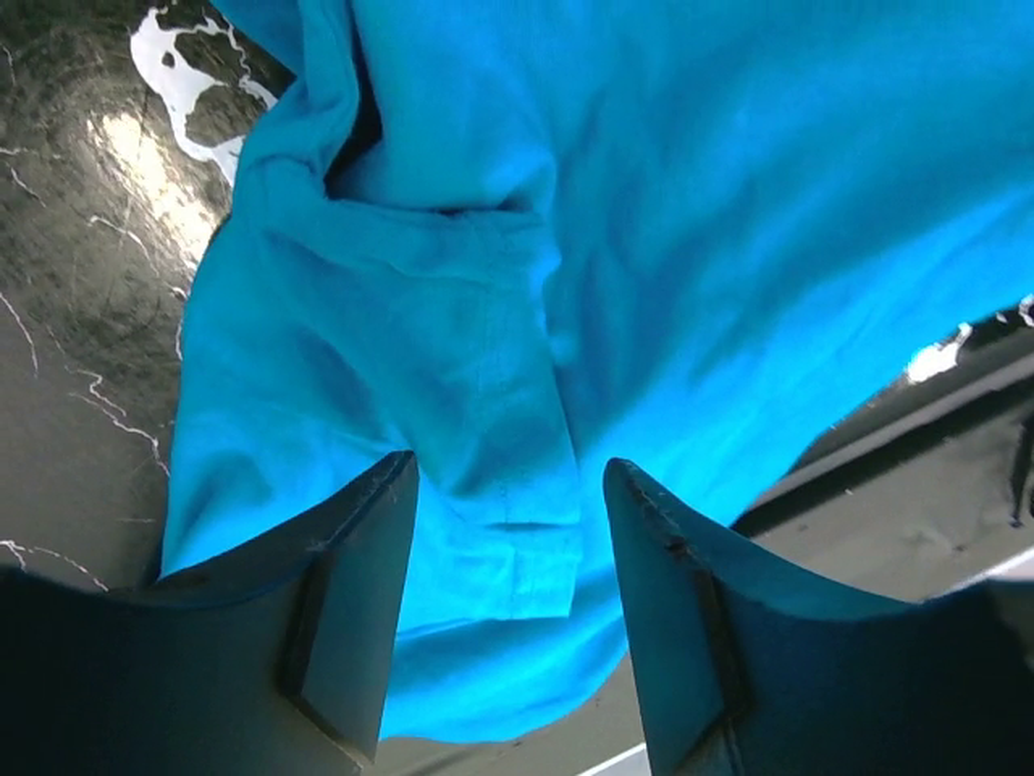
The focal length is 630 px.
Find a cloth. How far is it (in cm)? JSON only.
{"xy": [655, 233], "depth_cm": 14.5}
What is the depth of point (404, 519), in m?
0.139
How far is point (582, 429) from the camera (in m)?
0.164
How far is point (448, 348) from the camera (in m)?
0.145
